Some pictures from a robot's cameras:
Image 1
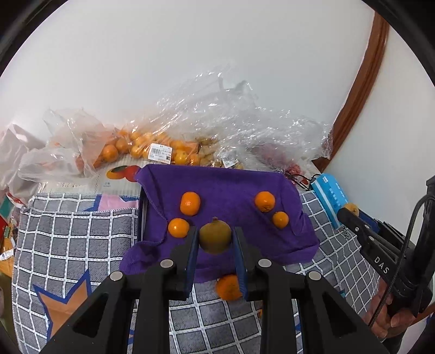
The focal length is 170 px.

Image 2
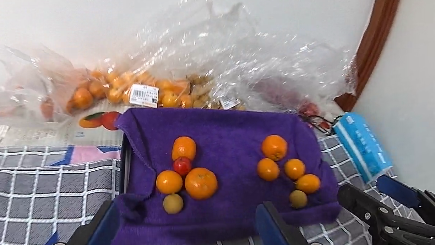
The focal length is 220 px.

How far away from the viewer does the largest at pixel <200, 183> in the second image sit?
Close to 26.9 cm.
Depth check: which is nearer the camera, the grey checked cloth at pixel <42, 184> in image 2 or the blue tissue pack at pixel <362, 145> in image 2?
Going with the grey checked cloth.
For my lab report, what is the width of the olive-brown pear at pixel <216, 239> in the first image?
That'd be about 2.5 cm.
